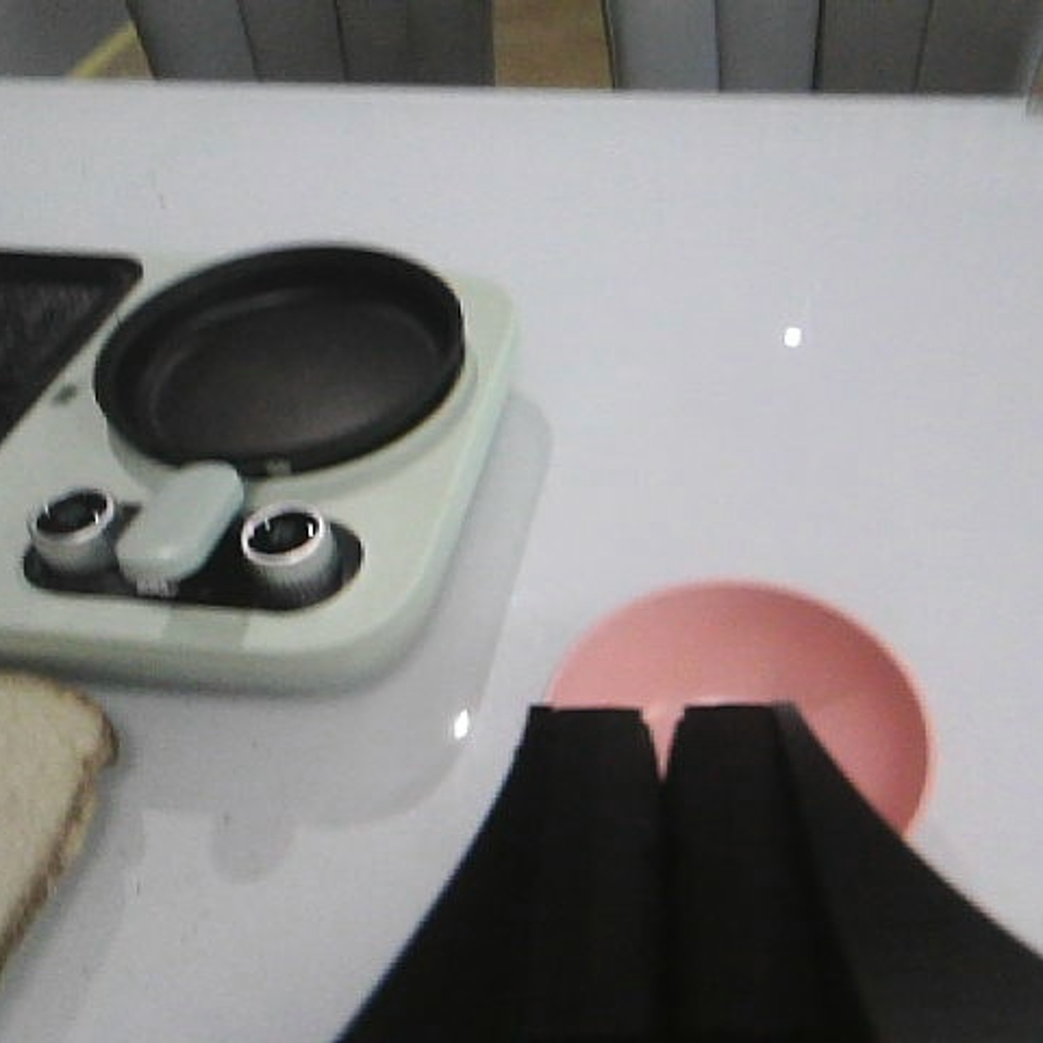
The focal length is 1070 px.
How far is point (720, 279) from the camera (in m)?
0.66
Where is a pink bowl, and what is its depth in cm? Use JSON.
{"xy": [700, 642], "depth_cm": 41.7}
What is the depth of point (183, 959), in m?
0.38
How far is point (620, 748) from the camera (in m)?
0.10
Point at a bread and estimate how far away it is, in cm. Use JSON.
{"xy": [33, 744], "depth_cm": 40.2}
